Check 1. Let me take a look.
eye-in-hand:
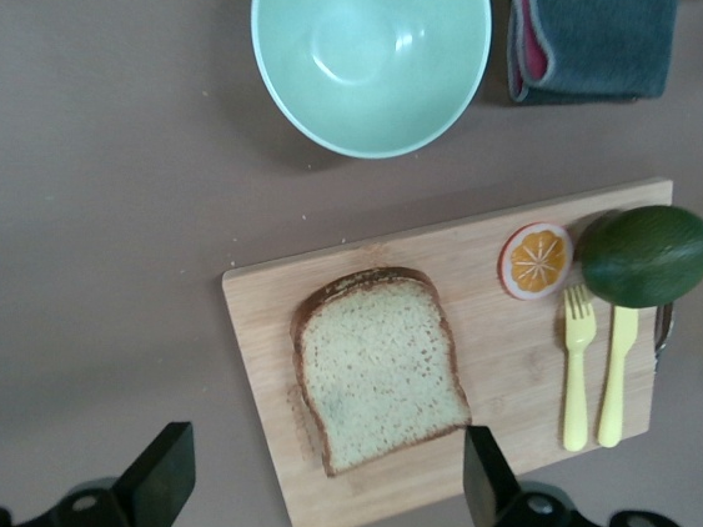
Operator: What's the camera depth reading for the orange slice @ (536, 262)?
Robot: around 13.4 in
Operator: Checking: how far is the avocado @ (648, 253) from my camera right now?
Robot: around 11.6 in
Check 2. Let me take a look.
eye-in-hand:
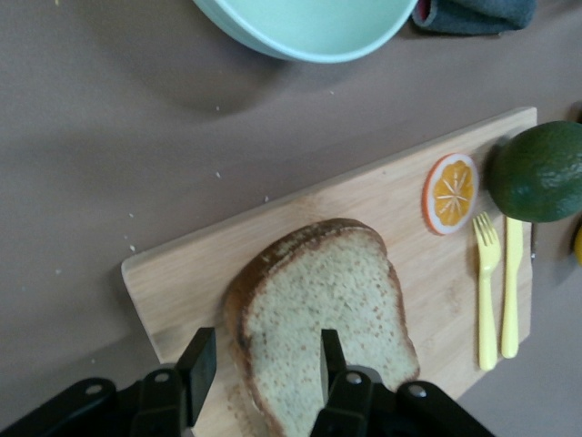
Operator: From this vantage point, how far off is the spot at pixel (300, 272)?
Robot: around 7.3 in
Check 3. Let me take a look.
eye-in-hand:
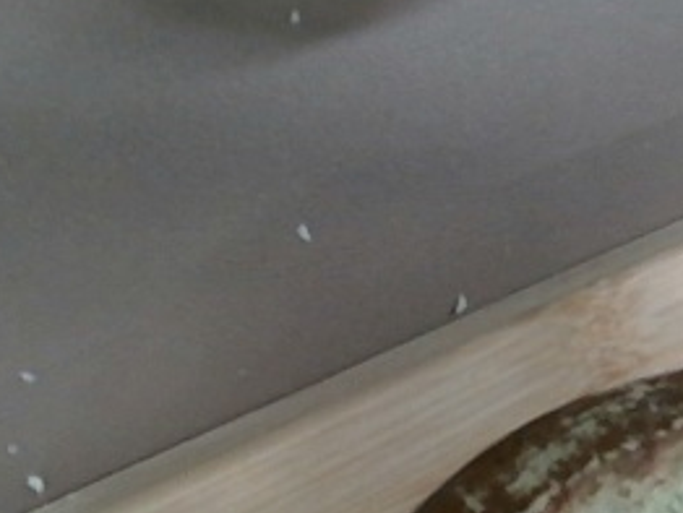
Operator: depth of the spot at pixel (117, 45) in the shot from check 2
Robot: around 5.8 in
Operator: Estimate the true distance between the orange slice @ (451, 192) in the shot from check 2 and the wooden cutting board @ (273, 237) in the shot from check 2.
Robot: around 5.4 in
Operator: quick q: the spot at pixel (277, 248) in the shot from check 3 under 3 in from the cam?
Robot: nope
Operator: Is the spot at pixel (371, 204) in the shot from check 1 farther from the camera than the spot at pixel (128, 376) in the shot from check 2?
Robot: yep
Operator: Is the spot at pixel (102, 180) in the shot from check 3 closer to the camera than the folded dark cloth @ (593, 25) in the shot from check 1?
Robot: yep
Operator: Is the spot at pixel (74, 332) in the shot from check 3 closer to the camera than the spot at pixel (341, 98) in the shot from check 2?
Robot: yep
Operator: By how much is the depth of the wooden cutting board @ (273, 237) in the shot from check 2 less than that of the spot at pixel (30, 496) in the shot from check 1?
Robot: 5.8 in
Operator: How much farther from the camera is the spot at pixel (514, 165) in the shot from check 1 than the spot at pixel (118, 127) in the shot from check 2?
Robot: 7.0 in
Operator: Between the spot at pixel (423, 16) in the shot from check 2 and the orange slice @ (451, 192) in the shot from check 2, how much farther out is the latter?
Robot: around 1.4 in
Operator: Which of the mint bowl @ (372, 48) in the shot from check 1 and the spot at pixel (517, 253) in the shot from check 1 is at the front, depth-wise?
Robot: the mint bowl @ (372, 48) in the shot from check 1
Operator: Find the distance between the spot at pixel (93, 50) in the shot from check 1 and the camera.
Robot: around 10.2 in
